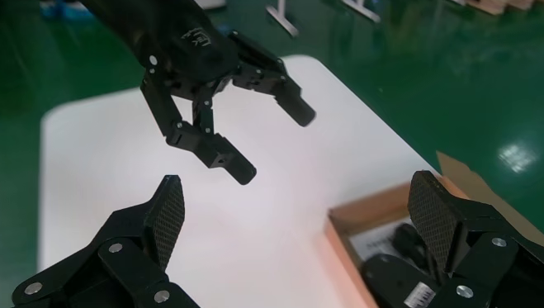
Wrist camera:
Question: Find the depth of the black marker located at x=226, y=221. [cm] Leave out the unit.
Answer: No black marker in view.

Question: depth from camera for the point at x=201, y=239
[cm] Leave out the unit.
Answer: 47.9

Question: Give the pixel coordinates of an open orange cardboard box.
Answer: x=350, y=220

